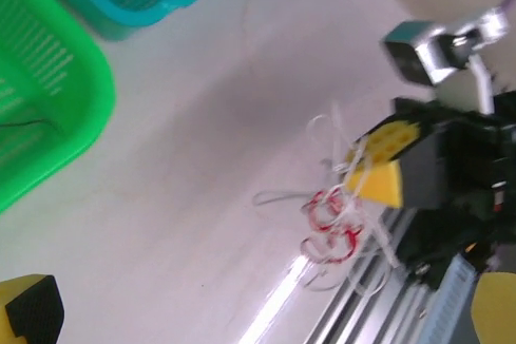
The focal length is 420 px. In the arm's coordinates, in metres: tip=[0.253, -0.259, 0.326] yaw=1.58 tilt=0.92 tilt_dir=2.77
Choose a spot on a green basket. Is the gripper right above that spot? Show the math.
Green basket: at (41, 67)
Where the gripper would land: (110, 306)
Error right in the picture ≈ -0.084 m
Error up in the picture ≈ 0.189 m
Picture right, in the arm's axes = (cos(yaw), sin(yaw)) = (cos(1.58), sin(1.58)) = (-0.009, 1.000)
Picture up, in the arm's axes = (-sin(yaw), cos(yaw)) = (-1.000, -0.009)
Move = error right × picture right + error up × picture up = -0.084 × (-0.009, 1.000) + 0.189 × (-1.000, -0.009) = (-0.188, -0.086) m
Target = tip + move = (0.253, -0.259) + (-0.188, -0.086) = (0.065, -0.345) m
Distance to move = √((-0.188)² + (-0.086)²) = 0.207 m
Lined up (within 0.02 m)? 0.207 ≥ 0.02, so no
